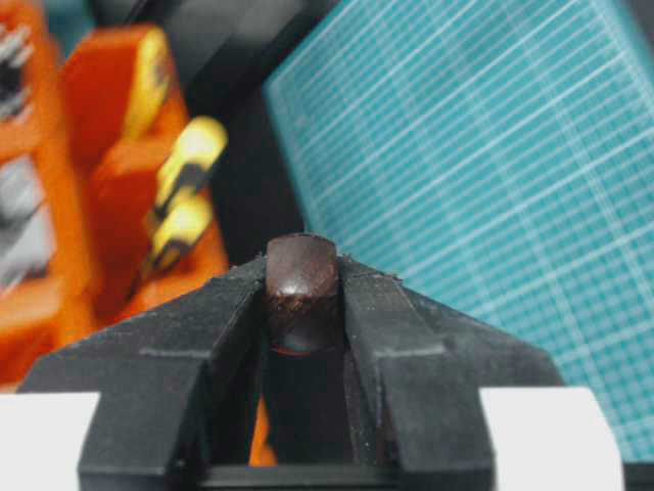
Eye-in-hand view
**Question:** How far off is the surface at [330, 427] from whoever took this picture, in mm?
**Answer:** 579 mm.

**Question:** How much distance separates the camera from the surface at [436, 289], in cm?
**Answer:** 51.5 cm.

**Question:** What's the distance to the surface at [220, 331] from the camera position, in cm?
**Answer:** 9.9 cm.

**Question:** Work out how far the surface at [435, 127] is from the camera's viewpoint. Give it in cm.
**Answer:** 52.8 cm.

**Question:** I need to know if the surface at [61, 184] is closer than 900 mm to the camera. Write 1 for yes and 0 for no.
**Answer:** 1

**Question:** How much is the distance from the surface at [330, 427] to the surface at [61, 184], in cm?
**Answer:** 31.2 cm.

